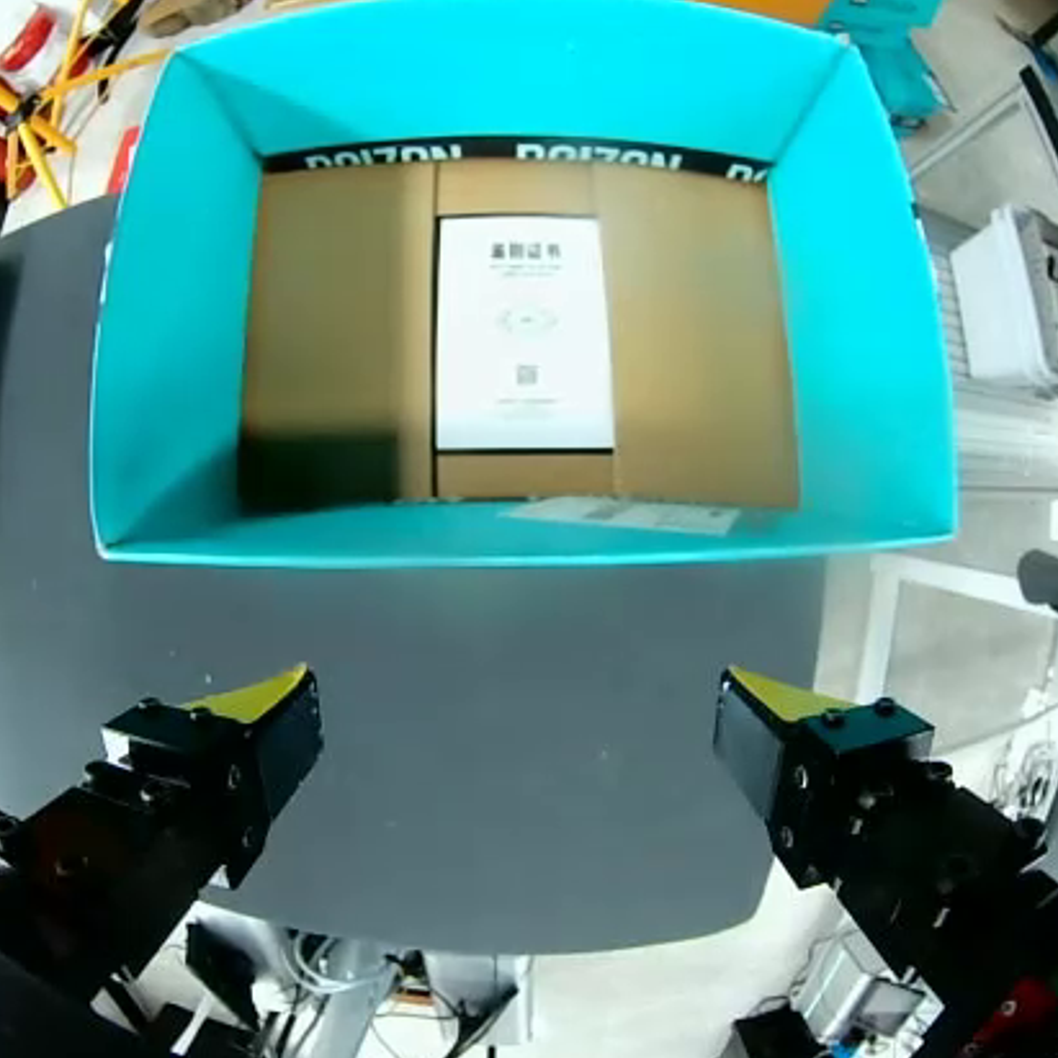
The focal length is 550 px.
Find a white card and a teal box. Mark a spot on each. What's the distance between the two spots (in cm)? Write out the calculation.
White card: at (521, 330), depth ≈ 34.5 cm
Teal box: at (521, 111), depth ≈ 28.6 cm
Offset in the image plane ≈ 13.7 cm
Depth offset = 34.5 − 28.6 = 5.9 cm
Distance = √(offset in the image plane² + depth offset²) = √(13.7² + 5.9²) = 14.9 cm
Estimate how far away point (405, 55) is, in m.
0.231
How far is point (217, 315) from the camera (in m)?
0.297
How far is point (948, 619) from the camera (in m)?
1.085
